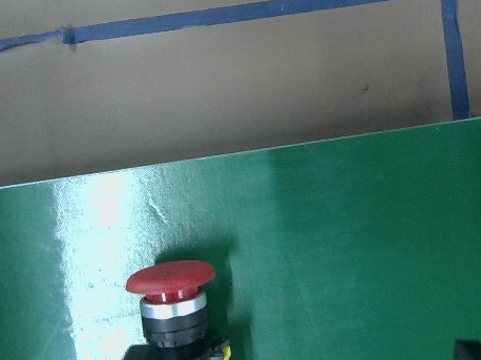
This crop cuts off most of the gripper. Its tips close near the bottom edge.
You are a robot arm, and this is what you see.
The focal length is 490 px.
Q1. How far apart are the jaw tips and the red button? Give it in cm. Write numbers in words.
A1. eight centimetres

